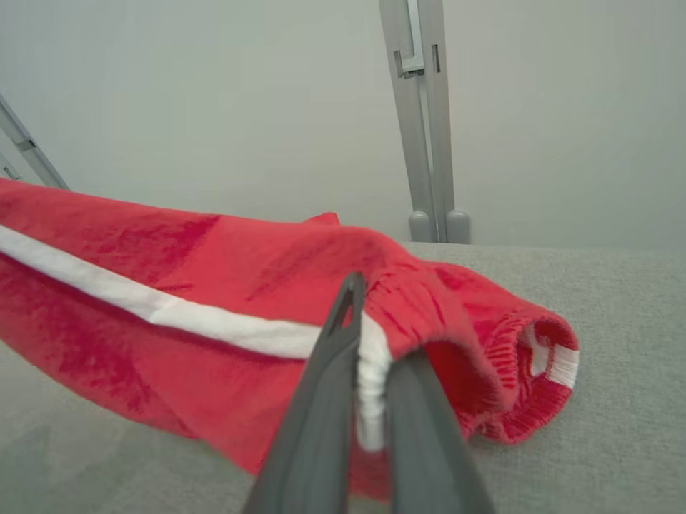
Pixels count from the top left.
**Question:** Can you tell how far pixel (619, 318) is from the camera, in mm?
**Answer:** about 229 millimeters

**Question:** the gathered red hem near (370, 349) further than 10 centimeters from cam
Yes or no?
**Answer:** no

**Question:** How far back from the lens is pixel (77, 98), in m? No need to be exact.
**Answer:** about 0.77 meters

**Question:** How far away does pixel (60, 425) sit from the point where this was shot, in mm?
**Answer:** about 269 millimeters

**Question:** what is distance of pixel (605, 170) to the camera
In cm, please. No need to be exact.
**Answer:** about 49 centimeters

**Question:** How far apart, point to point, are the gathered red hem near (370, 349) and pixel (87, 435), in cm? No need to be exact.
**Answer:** about 28 centimeters

